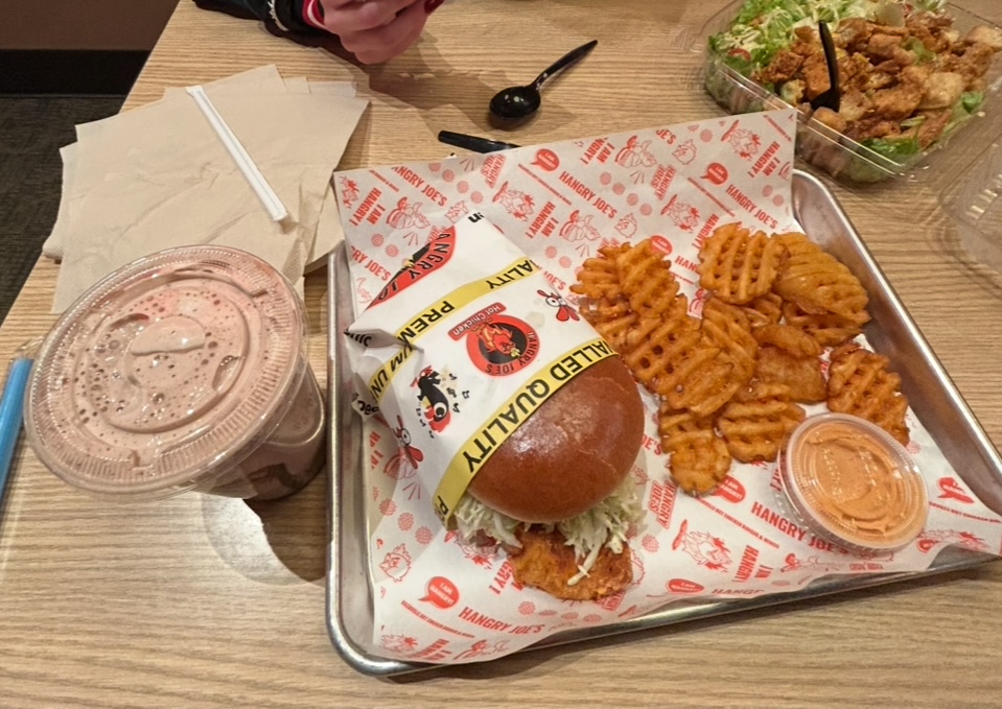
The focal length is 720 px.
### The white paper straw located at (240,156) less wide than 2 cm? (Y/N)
Y.

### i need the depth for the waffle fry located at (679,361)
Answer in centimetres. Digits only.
37.2

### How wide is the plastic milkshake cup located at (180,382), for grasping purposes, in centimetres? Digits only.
9.3

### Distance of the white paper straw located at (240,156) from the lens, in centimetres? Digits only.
45.5

